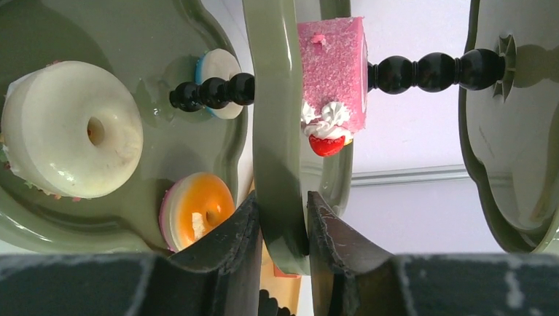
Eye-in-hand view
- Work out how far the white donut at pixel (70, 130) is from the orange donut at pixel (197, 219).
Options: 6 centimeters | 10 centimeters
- 10 centimeters
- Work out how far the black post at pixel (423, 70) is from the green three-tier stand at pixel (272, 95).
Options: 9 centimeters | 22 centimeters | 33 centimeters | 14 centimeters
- 9 centimeters
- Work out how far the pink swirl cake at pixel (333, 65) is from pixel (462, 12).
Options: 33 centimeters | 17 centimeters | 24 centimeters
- 33 centimeters
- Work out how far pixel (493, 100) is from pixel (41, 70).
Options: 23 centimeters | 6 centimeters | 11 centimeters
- 23 centimeters
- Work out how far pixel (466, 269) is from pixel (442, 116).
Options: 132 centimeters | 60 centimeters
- 60 centimeters
